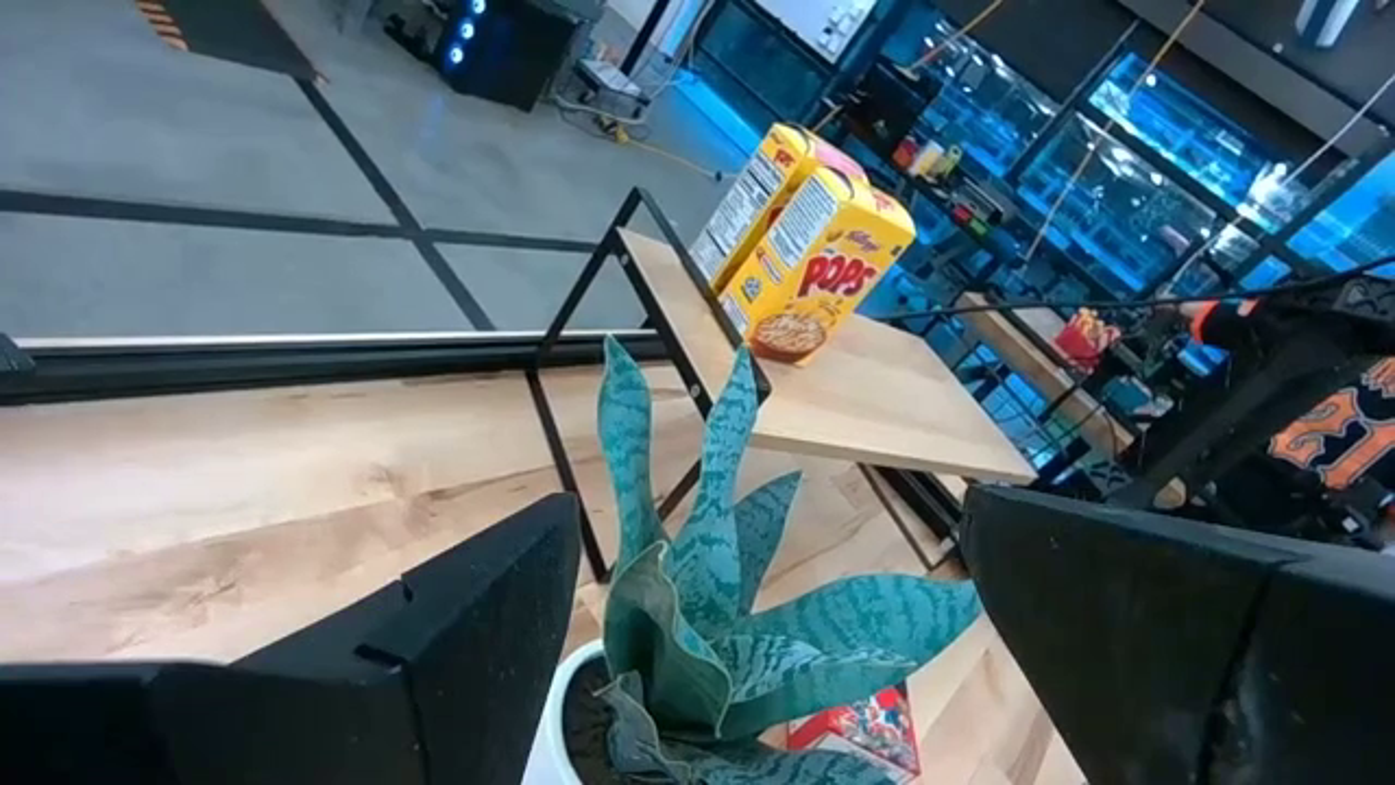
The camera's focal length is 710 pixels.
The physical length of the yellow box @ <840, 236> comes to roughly 12.6 cm.
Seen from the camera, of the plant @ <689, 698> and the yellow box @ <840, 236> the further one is the yellow box.
